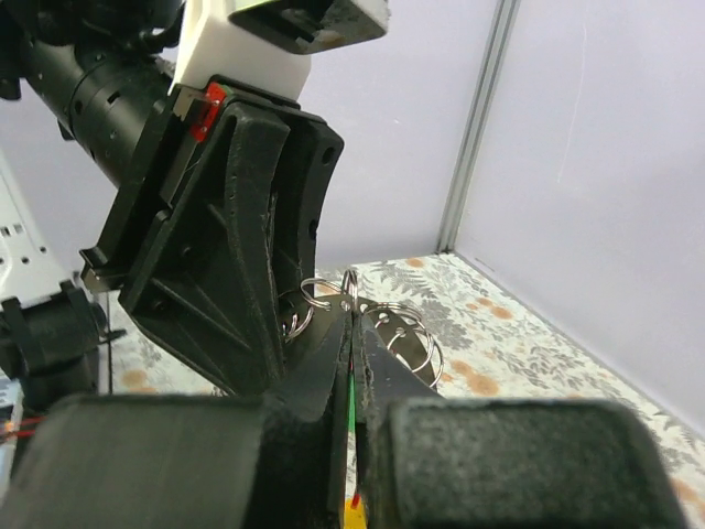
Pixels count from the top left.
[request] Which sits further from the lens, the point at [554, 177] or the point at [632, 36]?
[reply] The point at [554, 177]
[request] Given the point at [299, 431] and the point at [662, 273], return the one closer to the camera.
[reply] The point at [299, 431]
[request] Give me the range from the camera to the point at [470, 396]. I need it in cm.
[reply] Approximately 59.5 centimeters
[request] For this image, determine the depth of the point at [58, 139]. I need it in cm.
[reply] Approximately 62.0 centimeters
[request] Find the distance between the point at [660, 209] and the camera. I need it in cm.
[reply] Approximately 62.9 centimeters
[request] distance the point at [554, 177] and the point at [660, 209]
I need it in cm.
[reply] Approximately 19.2 centimeters
